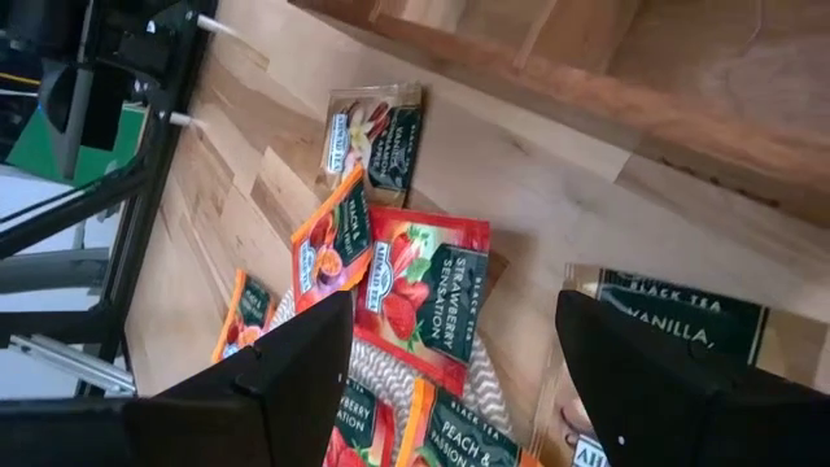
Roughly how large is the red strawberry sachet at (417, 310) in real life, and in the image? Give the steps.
Real span ≈ 6.5 cm
Edge pixels: (410, 365), (432, 214)
Span in pixels = sqrt((432 - 410)^2 + (365 - 214)^2) = 153 px
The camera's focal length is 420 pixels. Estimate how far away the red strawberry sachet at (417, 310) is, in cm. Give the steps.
Depth = focal length * real span / span in pixels = 420 * 6.5 / 153 = 17.8 cm
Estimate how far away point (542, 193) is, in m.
0.158
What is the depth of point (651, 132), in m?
0.098
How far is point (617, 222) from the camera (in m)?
0.138
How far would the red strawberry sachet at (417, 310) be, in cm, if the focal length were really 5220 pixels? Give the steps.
Depth = focal length * real span / span in pixels = 5220 * 6.5 / 153 = 221.8 cm
